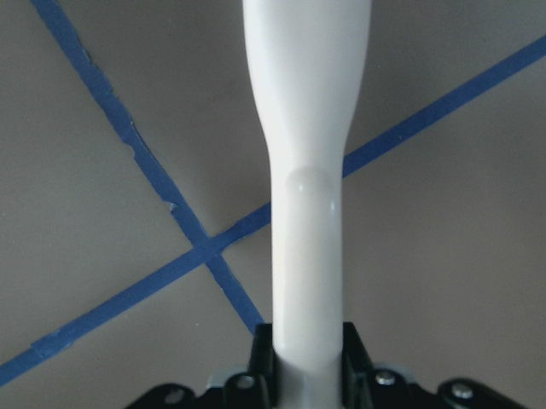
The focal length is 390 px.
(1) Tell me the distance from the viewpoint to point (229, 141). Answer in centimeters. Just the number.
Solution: 19.7
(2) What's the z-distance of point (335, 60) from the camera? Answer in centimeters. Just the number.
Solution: 11.3
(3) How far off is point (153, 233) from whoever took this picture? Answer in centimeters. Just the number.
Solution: 20.0
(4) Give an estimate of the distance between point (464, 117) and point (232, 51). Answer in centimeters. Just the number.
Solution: 12.9
